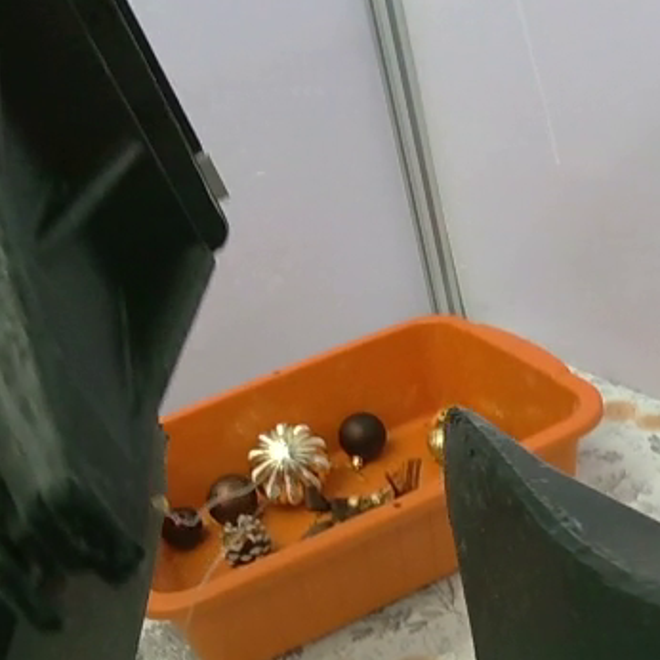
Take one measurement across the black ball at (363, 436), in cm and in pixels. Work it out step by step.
True size ≈ 4.8 cm
Edge pixels: (363, 412), (363, 462)
Size in the image = 462 - 412 = 50 px
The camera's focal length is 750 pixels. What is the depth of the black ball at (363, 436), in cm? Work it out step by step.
Distance from the camera = focal length × true size / size in the image = 750 × 4.8 / 50 = 72.0 cm
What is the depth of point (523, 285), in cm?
84.4
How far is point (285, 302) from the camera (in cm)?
90.4
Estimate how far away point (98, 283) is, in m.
0.10
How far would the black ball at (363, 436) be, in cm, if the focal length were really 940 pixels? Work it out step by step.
Distance from the camera = focal length × true size / size in the image = 940 × 4.8 / 50 = 90.2 cm
